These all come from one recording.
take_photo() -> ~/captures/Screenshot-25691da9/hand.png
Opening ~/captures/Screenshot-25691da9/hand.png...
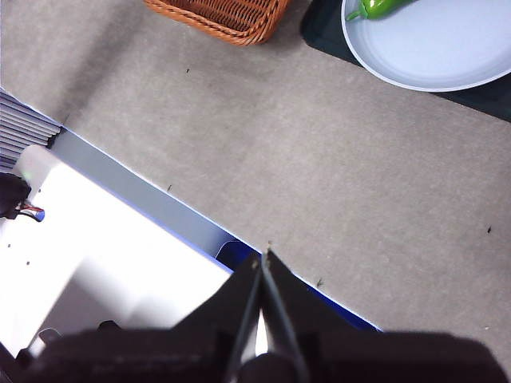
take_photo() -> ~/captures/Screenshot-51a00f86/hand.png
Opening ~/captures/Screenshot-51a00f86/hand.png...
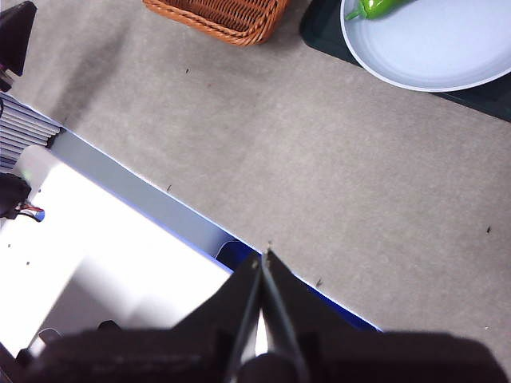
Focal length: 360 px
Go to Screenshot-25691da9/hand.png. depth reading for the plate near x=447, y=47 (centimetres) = 35.9
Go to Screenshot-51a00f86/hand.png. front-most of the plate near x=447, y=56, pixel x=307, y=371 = pixel x=307, y=371
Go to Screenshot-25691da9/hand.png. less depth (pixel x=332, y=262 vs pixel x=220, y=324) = pixel x=220, y=324
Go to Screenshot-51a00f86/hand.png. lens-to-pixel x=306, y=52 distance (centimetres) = 42.4
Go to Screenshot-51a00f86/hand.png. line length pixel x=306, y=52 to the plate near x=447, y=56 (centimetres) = 14.9
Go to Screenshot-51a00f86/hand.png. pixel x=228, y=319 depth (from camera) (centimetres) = 8.3
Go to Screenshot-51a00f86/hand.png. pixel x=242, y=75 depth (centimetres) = 45.0
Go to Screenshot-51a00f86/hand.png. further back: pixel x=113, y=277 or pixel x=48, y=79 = pixel x=48, y=79
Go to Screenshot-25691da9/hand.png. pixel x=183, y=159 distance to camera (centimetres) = 45.7
